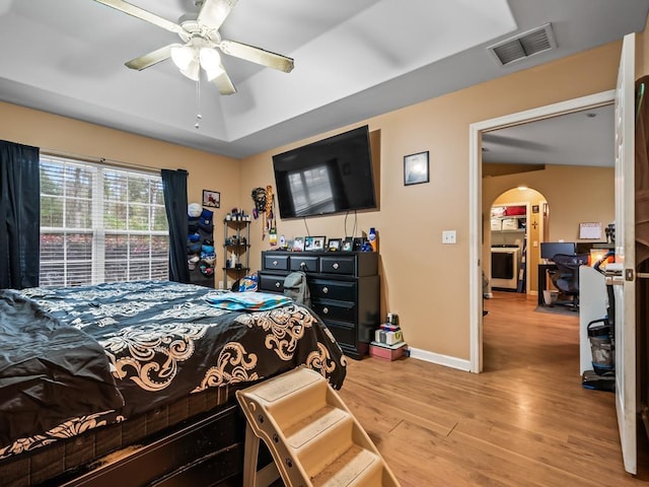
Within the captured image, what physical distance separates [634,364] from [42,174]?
4.75 m

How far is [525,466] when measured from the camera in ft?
5.09

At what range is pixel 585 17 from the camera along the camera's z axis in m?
1.97

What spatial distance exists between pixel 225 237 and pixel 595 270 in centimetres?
421

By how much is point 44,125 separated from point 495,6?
4.06m

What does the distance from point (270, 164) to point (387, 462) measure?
12.4 feet

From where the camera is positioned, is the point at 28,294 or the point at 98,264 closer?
the point at 28,294

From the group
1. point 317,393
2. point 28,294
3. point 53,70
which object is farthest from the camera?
point 53,70

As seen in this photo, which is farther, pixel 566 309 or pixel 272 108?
pixel 566 309

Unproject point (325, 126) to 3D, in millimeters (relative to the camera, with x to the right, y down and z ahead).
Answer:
(6, -1325, 3670)

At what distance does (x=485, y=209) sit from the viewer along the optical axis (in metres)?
6.71

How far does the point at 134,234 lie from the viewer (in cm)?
390

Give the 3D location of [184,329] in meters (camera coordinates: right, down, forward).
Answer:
(-0.55, 0.33, 1.26)

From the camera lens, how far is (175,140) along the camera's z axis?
4.11 m

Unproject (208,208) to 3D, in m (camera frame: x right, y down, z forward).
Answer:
(-1.63, -0.49, 4.55)

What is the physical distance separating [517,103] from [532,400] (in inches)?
86.5

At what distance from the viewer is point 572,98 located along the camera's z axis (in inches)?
91.5

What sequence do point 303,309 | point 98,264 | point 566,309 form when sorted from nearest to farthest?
point 303,309, point 98,264, point 566,309

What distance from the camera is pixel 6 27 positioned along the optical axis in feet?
8.05

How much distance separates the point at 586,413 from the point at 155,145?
482 centimetres

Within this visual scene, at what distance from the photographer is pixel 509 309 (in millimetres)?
5309

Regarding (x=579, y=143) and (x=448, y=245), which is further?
(x=579, y=143)

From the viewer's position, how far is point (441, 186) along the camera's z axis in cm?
294
